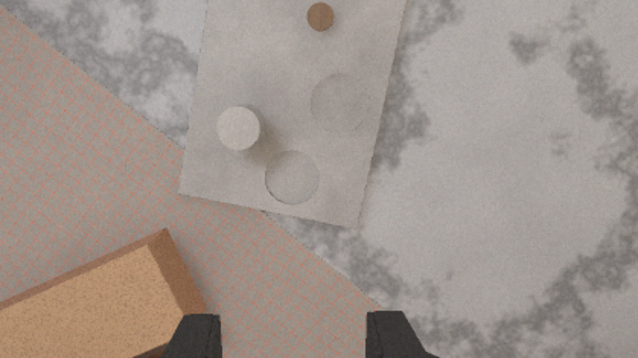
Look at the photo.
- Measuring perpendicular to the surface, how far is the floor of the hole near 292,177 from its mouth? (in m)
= 0.006
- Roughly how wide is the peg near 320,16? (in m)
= 0.020
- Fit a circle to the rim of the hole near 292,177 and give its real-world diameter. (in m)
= 0.043
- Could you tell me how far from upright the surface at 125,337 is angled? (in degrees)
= 90
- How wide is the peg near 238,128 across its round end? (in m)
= 0.031
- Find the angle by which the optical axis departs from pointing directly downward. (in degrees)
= 9
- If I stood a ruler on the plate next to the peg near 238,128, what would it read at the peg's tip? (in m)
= 0.039
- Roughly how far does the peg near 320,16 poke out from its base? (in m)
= 0.007
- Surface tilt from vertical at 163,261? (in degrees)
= 1
